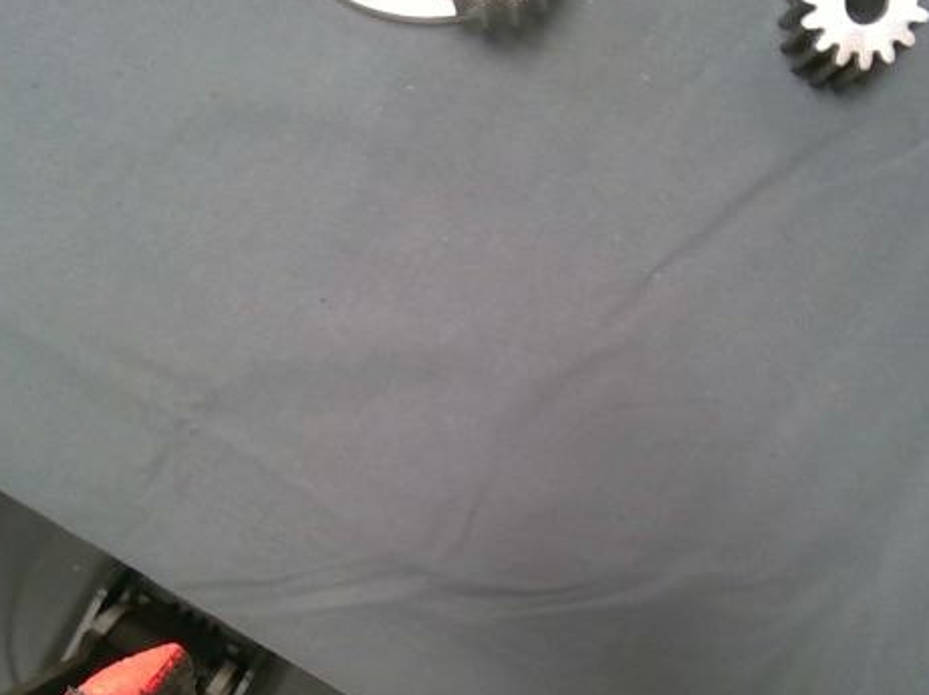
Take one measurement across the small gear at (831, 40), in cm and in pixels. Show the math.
Real size ≈ 4.1 cm
Endpoints: (784, 40), (913, 40)
Apparent size = 913 - 784 = 129 px
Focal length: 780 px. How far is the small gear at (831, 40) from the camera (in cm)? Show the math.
Distance = focal length * real size / apparent size = 780 * 4.1 / 129 = 24.8 cm
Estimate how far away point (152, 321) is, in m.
0.286
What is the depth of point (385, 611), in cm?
31.3
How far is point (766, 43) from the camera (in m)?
0.268
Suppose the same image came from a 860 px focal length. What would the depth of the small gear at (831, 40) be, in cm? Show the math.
Distance = focal length * real size / apparent size = 860 * 4.1 / 129 = 27.3 cm
